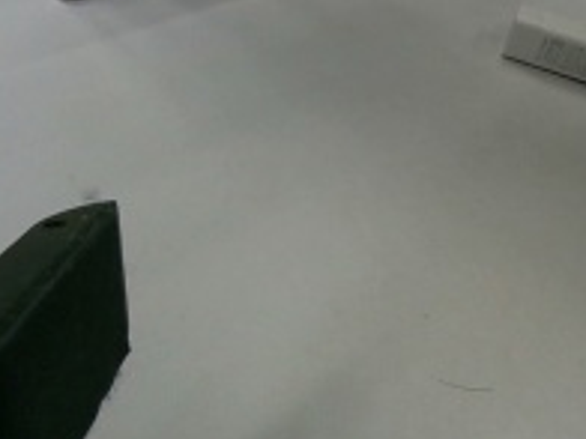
For this image, is the camera closer to the point at (x=306, y=216) or not, when compared with the point at (x=255, y=335)?
=> no
Which is farther away in this picture, the point at (x=76, y=258) or the point at (x=255, y=398)?
=> the point at (x=255, y=398)
I'd like the distance from the camera to the point at (x=55, y=123). Round it.
=> 21cm
Which is nearer to us in this shot, the point at (x=58, y=55) or the point at (x=581, y=371)?
=> the point at (x=581, y=371)
